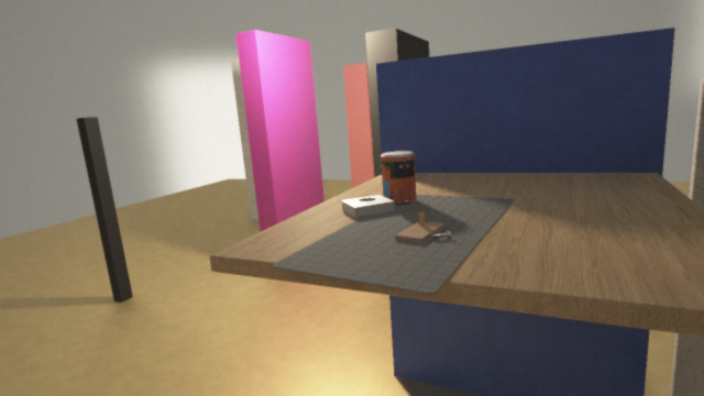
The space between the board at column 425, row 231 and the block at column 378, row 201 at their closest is 12.3 centimeters.
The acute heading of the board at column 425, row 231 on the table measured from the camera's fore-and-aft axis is 36°.
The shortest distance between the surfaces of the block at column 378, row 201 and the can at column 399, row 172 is 1.0 centimeters.
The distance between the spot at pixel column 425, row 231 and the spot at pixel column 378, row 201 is 19.9 centimeters.
